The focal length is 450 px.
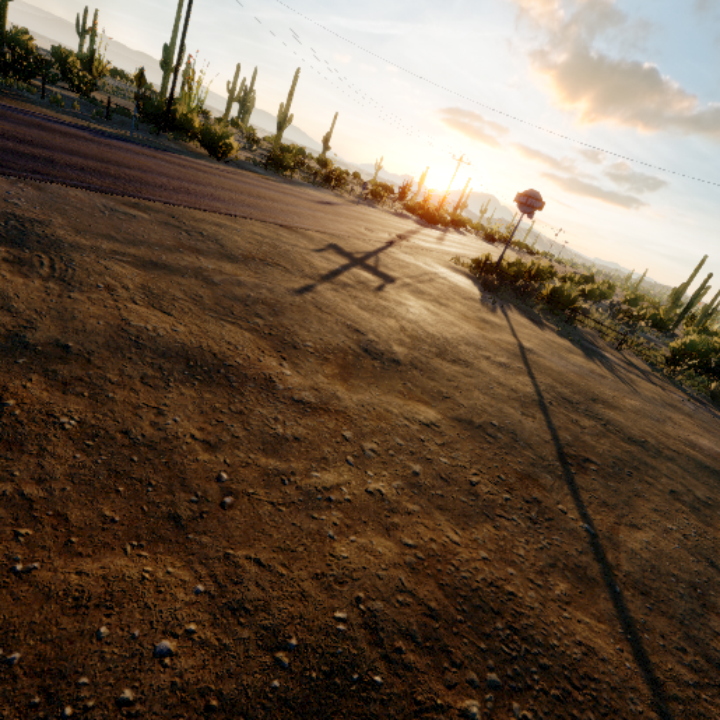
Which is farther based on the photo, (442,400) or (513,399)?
(513,399)

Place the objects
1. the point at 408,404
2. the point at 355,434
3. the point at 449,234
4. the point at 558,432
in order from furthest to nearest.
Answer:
the point at 449,234
the point at 558,432
the point at 408,404
the point at 355,434

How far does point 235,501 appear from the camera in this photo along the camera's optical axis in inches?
146

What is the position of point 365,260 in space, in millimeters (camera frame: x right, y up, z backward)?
(216, 3214, -14648)

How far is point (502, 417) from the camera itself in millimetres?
7404

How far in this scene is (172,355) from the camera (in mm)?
5109

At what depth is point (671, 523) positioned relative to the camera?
6339mm

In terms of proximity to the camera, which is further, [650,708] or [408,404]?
[408,404]

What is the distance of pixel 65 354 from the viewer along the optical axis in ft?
14.2

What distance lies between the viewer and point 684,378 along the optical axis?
63.4ft

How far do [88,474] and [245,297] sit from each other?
14.8 ft

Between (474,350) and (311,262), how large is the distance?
459cm

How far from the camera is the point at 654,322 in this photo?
41.5 meters

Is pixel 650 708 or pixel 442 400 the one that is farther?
pixel 442 400

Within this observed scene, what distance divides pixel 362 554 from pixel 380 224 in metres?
24.9

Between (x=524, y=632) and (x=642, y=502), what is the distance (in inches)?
168

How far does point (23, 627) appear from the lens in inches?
92.6

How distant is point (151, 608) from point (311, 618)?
1002 mm

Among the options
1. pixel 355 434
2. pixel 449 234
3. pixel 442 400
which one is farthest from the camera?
pixel 449 234

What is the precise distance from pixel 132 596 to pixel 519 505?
422 cm

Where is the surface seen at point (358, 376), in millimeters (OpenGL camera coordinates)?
(-6, -261, -6766)

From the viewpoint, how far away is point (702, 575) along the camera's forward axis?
5422mm

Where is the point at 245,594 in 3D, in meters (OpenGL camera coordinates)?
(-0.76, -1.57, -2.98)
